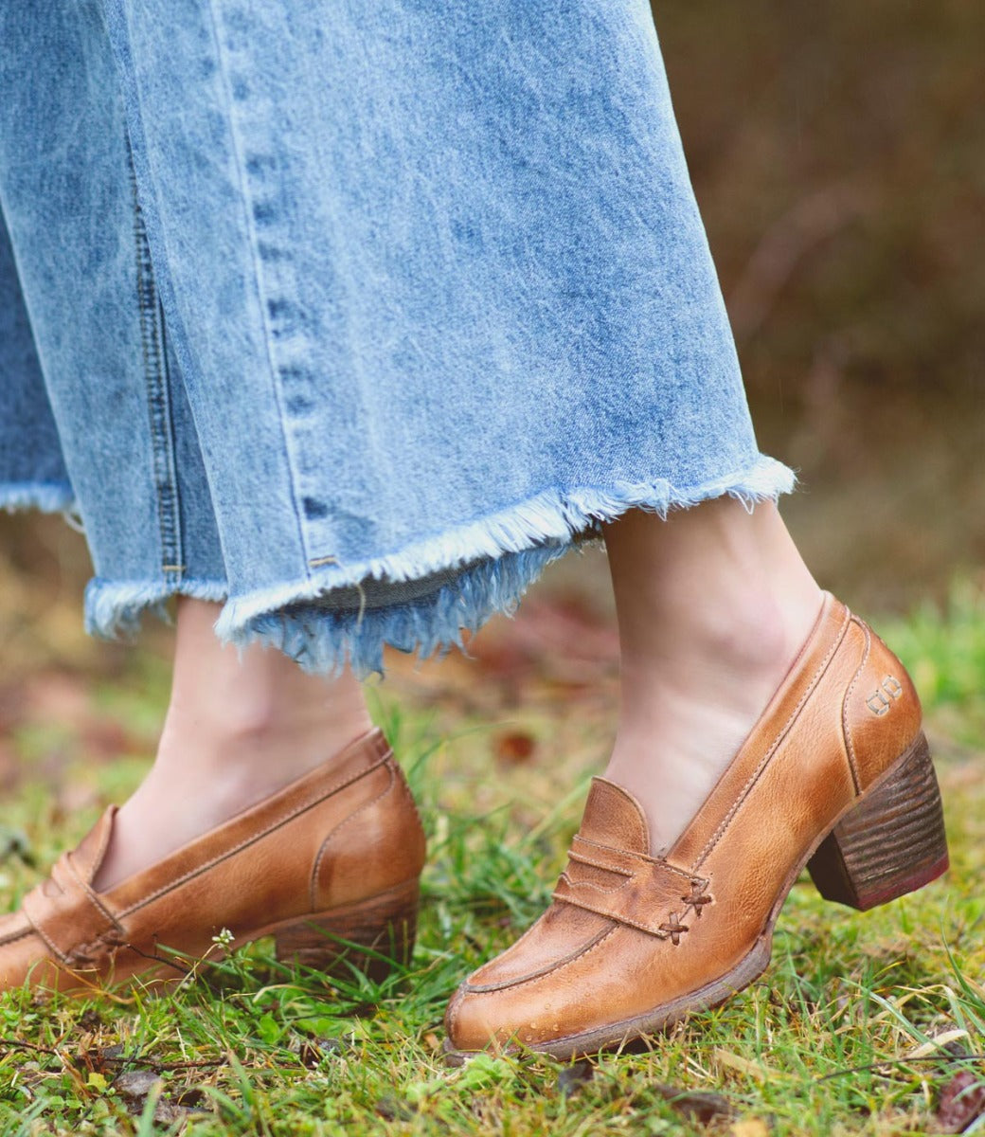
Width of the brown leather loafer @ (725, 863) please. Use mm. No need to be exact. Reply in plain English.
About 99 millimeters, judging by the image.
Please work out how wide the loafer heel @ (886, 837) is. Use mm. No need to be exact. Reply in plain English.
It's about 46 millimeters across.
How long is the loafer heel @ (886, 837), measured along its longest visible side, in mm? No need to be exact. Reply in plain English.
My estimate is 69 millimeters.
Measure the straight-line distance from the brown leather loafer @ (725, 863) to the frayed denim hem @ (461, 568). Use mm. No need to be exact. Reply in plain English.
Around 160 millimeters, point to point.
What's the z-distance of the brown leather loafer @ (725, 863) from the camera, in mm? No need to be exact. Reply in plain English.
Approximately 686 millimeters.
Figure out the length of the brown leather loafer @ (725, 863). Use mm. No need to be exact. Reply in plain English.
Around 233 millimeters, longest side.
